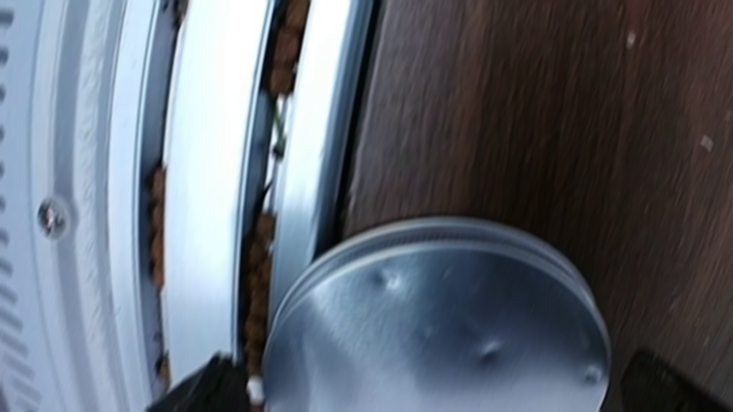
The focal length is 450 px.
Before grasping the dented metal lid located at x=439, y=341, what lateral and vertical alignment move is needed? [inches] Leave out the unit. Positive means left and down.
[+0.0, -0.7]
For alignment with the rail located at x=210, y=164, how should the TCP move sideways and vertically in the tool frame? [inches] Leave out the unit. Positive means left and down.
[+2.0, -1.8]
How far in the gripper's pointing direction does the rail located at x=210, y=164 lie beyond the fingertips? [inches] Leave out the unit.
0.9
